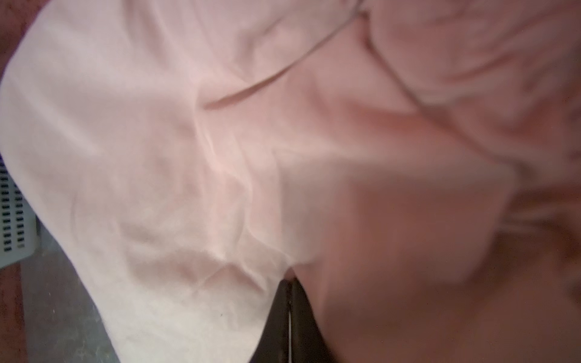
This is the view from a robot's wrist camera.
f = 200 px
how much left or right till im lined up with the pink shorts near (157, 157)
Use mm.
Left 68 mm.

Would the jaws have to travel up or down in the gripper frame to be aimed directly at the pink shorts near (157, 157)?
Up.

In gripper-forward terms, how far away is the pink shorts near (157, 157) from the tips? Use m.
Roughly 0.041 m.

